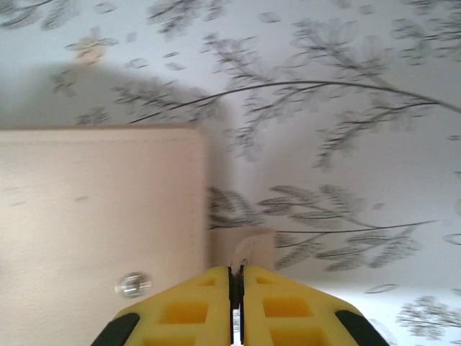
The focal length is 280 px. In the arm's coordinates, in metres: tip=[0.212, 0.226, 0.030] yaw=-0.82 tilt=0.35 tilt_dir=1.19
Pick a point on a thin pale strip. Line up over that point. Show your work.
Thin pale strip: at (241, 252)
Where the gripper would land: (242, 258)
Offset right in the image ~ 0.000 m
Offset up in the image ~ 0.003 m
Image right, in the arm's axes = (cos(yaw), sin(yaw)) = (cos(-0.82), sin(-0.82)) = (0.682, -0.731)
Image up, in the arm's axes = (-sin(yaw), cos(yaw)) = (0.731, 0.682)
Move = offset right * image right + offset up * image up = 0.000 * (0.682, -0.731) + 0.003 * (0.731, 0.682) = (0.002, 0.002) m
New position = tip + move = (0.212, 0.226) + (0.002, 0.002) = (0.214, 0.228) m
Length of the move = sqrt(0.002**2 + 0.002**2) = 0.003 m
Lined up to begin with (within 0.02 m)? 0.003 < 0.02, so yes
